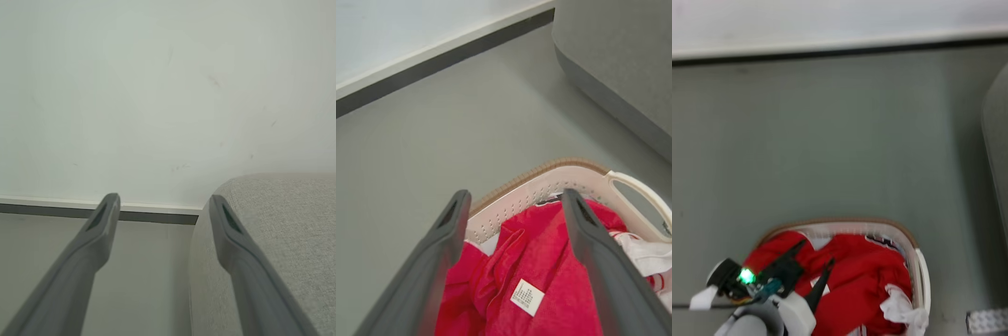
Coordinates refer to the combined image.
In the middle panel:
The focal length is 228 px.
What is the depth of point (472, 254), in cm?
28.3
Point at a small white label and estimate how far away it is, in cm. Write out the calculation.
Pixel: (528, 295)
Edges: (514, 289), (539, 305)
Span in pixels = √((539 - 514)² + (305 - 289)²) = 30 px
Physical span ≈ 3.2 cm
Distance from the camera = focal length × physical span / span in pixels = 228 × 3.2 / 30 = 24.3 cm
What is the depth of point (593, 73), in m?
0.44
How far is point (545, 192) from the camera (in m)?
0.35
